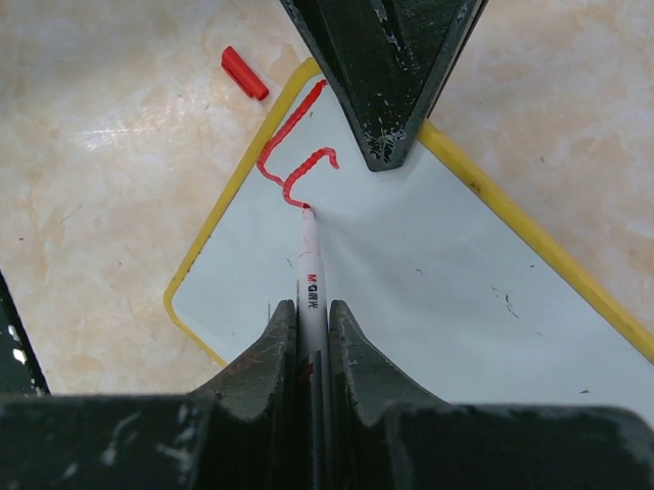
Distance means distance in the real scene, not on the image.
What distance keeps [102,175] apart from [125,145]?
0.026m

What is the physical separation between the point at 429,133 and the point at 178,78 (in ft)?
0.792

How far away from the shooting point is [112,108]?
1.039ft

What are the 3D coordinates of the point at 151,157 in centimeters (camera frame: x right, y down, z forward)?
(-12.6, -6.3, 31.7)

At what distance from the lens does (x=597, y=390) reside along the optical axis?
0.166 m

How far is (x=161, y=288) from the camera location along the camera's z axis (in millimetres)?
315

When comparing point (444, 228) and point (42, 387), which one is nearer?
point (444, 228)

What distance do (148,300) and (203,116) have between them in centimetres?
13.8

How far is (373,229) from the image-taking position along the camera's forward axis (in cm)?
17.6

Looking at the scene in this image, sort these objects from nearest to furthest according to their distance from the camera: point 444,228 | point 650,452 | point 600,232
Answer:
point 650,452, point 444,228, point 600,232

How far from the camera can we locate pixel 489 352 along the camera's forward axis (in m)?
0.182

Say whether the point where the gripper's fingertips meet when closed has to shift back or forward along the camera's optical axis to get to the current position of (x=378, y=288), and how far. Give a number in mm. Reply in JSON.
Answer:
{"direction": "forward", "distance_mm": 44}

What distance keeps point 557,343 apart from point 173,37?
1.034 feet

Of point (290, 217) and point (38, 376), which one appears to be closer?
point (290, 217)

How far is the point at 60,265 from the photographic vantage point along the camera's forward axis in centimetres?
31.1

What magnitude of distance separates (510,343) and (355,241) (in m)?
0.074

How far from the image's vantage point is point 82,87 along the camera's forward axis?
31.6cm

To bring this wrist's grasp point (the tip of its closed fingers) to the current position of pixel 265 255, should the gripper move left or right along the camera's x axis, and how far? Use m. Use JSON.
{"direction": "left", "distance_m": 0.027}

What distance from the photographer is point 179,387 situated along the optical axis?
0.314 m

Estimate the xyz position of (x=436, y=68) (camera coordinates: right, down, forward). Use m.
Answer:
(0.031, -0.050, 0.125)

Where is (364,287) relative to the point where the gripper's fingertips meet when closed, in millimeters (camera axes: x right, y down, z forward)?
(19, -3, 48)

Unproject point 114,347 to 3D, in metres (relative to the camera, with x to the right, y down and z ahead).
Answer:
(-0.150, 0.073, 0.312)

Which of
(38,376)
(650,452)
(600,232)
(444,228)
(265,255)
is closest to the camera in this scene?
(650,452)

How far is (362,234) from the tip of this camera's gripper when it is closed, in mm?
45

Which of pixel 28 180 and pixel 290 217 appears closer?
pixel 290 217

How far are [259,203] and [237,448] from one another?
161 mm

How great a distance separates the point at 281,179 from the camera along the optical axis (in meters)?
0.183
